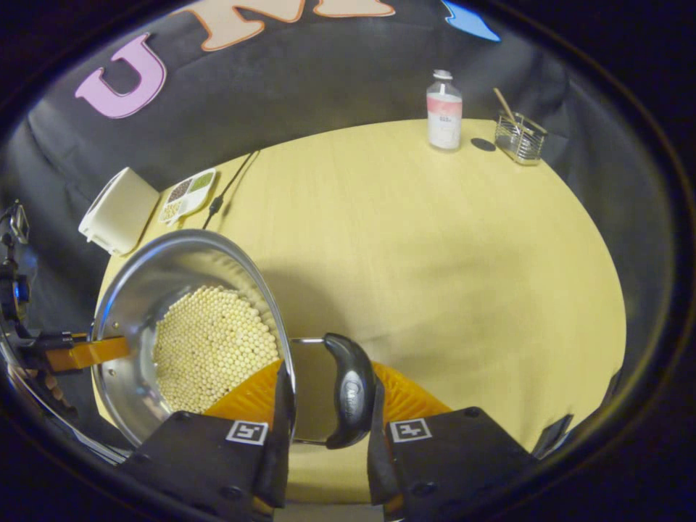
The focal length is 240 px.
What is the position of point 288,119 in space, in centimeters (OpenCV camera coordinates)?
(-11.7, -34.2, 39.8)

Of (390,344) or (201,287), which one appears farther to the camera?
(201,287)

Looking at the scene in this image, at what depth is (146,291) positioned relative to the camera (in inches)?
7.96

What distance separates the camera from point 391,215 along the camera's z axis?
25.9 centimetres

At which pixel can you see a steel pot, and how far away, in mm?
(137, 304), 196 mm

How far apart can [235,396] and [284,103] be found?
1.718 feet

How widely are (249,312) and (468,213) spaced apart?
272 millimetres

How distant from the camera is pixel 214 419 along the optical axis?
0.057 metres

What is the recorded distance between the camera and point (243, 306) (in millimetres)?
213

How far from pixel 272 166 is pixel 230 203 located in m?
0.107

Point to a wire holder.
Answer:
(519,138)

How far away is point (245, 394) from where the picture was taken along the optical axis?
0.287 feet

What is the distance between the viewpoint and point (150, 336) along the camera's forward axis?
20.6 centimetres

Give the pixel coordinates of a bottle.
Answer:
(444, 109)

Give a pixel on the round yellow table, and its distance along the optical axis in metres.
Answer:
(438,275), 0.213 metres

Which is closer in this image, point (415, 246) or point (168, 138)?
point (415, 246)

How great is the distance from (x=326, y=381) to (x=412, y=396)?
4.32 inches

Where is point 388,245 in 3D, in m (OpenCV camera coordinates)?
(0.042, -0.018, 0.240)

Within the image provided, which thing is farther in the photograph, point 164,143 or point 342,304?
point 164,143

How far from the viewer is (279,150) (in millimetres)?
393

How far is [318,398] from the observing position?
0.557ft

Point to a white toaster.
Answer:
(117, 210)
